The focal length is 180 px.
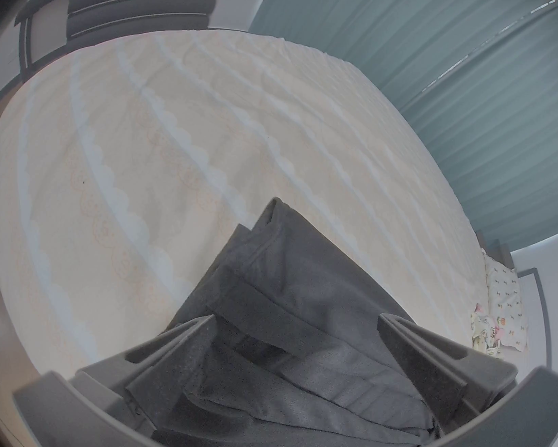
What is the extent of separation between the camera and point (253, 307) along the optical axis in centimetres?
11.3

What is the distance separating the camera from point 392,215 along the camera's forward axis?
0.263 m

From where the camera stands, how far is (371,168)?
0.281 metres

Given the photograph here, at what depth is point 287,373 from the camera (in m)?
0.102

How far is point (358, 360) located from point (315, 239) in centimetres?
12.5

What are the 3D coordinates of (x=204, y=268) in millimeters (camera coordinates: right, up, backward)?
(-55, -32, -122)

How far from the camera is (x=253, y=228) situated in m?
0.144

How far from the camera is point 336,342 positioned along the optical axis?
126mm

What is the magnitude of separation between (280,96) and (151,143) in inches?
8.38

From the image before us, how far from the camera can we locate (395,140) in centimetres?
46.9

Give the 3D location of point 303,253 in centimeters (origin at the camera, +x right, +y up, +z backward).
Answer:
(2.1, -2.6, -15.0)

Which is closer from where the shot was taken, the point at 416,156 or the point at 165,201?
the point at 165,201

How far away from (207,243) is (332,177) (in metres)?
0.175

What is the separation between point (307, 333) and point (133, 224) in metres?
0.152

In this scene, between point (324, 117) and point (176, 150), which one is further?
point (324, 117)

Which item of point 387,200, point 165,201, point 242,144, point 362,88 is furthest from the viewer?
point 362,88

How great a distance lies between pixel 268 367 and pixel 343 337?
0.071 m

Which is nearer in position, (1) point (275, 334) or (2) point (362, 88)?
(1) point (275, 334)

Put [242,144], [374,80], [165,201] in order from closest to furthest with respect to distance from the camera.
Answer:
1. [165,201]
2. [242,144]
3. [374,80]

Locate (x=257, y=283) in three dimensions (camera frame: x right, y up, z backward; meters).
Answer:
(-0.015, -0.042, -0.122)

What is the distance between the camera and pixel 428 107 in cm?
86.6

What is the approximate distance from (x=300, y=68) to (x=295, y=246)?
0.475 metres

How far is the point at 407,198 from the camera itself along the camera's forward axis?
0.309 m
